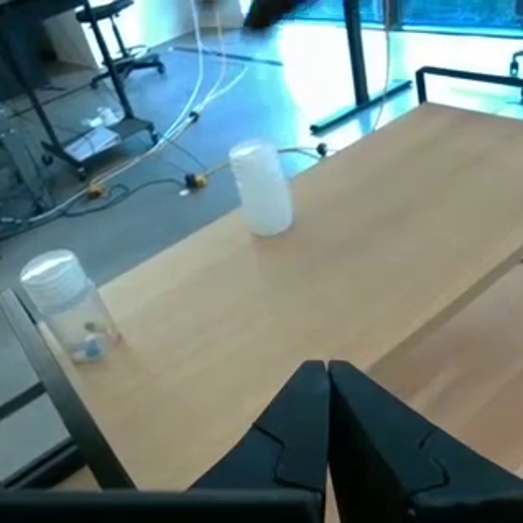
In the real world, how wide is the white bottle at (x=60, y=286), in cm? 3.4
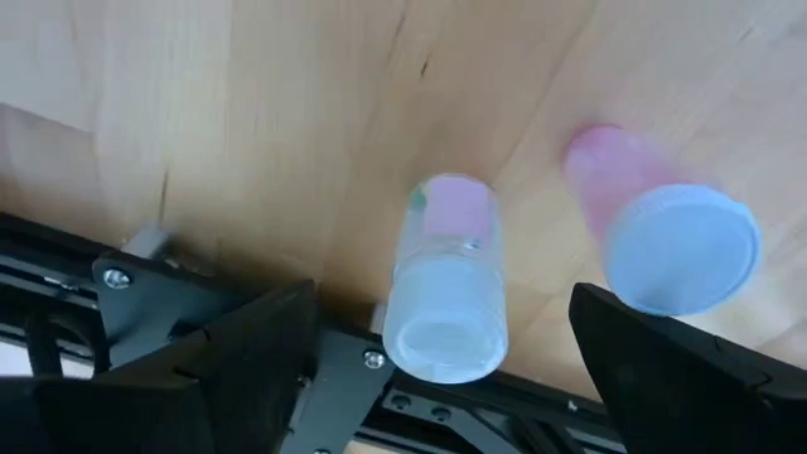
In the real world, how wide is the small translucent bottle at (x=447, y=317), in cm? 2.8
